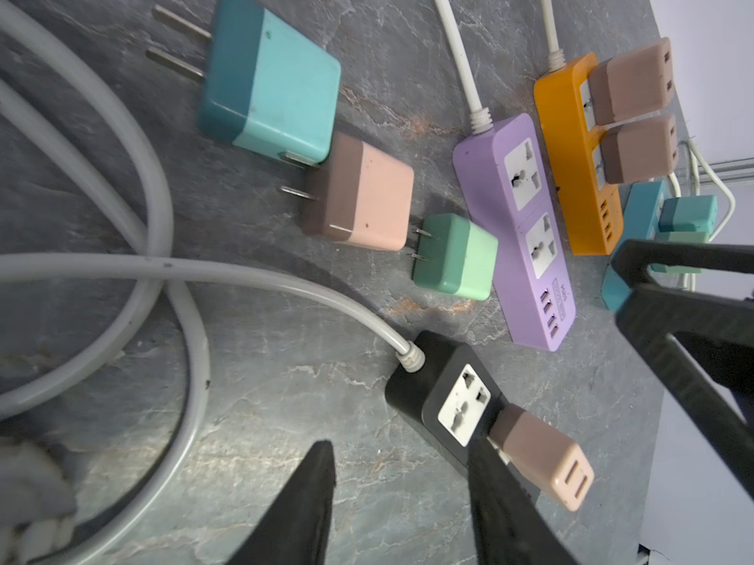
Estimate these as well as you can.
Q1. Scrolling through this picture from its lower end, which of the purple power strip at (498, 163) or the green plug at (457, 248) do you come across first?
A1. the green plug

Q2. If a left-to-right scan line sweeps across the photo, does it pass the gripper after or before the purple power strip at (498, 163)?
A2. before

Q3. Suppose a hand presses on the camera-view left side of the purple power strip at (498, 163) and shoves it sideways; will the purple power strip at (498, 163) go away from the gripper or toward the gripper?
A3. away from the gripper

